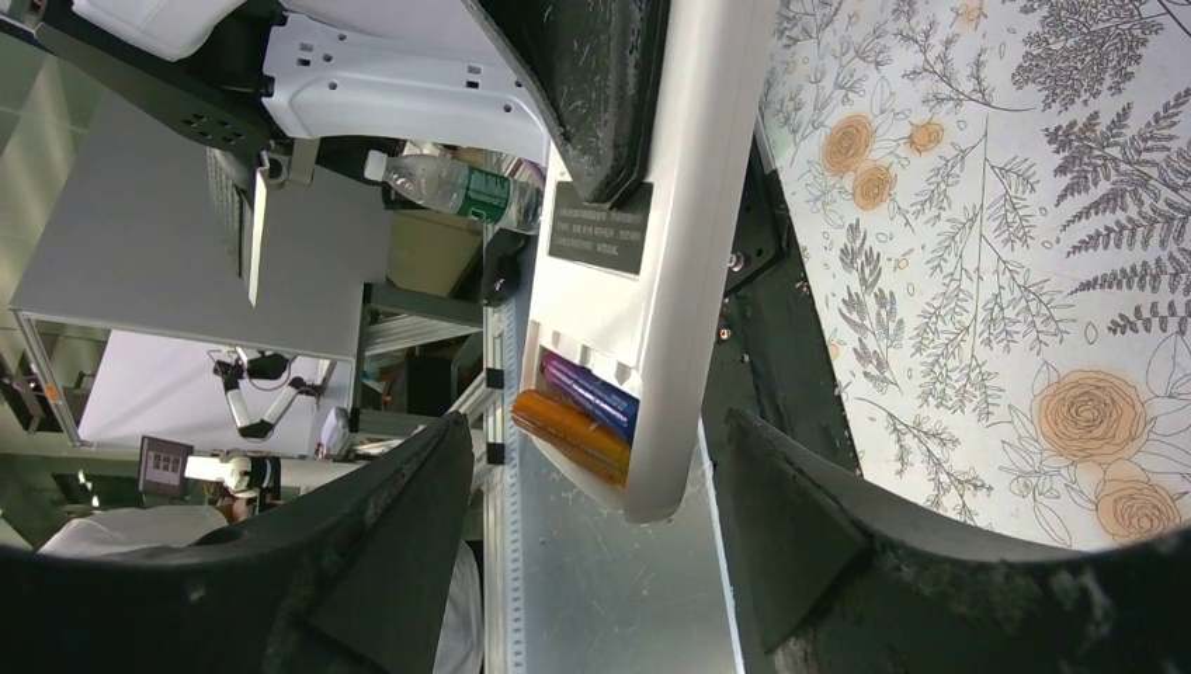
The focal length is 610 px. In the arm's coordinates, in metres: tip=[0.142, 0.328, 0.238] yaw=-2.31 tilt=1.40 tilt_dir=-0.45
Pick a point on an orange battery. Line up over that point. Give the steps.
Orange battery: pixel (556, 421)
Where the gripper would land: (597, 418)
Error right in the picture ≈ 0.003 m
Error up in the picture ≈ -0.004 m
Picture right, in the arm's axes = (cos(yaw), sin(yaw)) = (cos(-2.31), sin(-2.31)) = (-0.674, -0.739)
Picture up, in the arm's axes = (-sin(yaw), cos(yaw)) = (0.739, -0.674)
Move = error right × picture right + error up × picture up = 0.003 × (-0.674, -0.739) + (-0.004) × (0.739, -0.674) = (-0.005, 0.000) m
Target = tip + move = (0.142, 0.328) + (-0.005, 0.000) = (0.137, 0.328) m
Length of the move = √((-0.005)² + 0.000²) = 0.005 m
Lined up already (within 0.02 m)? 0.005 < 0.02, so yes
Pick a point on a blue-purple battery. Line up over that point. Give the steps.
Blue-purple battery: pixel (593, 393)
Where the gripper would land: (597, 418)
Error right in the picture ≈ 0.018 m
Error up in the picture ≈ -0.001 m
Picture right, in the arm's axes = (cos(yaw), sin(yaw)) = (cos(-2.31), sin(-2.31)) = (-0.674, -0.739)
Picture up, in the arm's axes = (-sin(yaw), cos(yaw)) = (0.739, -0.674)
Move = error right × picture right + error up × picture up = 0.018 × (-0.674, -0.739) + (-0.001) × (0.739, -0.674) = (-0.013, -0.013) m
Target = tip + move = (0.142, 0.328) + (-0.013, -0.013) = (0.129, 0.315) m
Length of the move = √((-0.013)² + (-0.013)²) = 0.018 m
Lined up already (within 0.02 m)? 0.018 < 0.02, so yes
